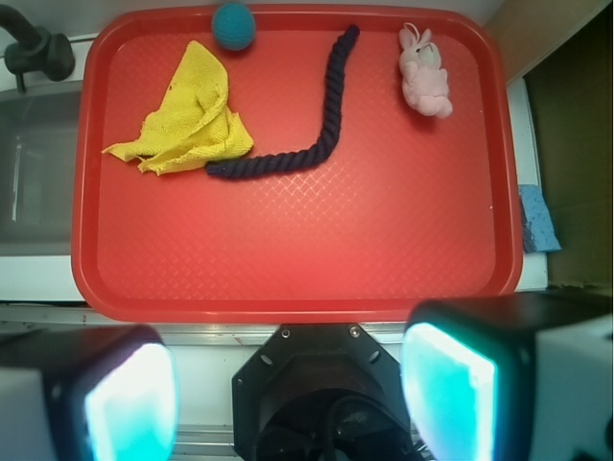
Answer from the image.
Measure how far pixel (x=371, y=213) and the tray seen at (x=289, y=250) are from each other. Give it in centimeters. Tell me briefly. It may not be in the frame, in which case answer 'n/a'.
The distance is about 8.4 cm.
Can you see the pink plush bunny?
yes
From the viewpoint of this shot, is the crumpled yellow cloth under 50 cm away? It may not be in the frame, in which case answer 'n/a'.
yes
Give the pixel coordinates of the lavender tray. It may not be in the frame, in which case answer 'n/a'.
n/a
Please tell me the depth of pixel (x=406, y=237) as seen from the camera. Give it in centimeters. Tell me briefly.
I'd say 29.6 cm.
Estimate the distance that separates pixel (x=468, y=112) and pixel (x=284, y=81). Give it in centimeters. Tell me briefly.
Roughly 18.7 cm.
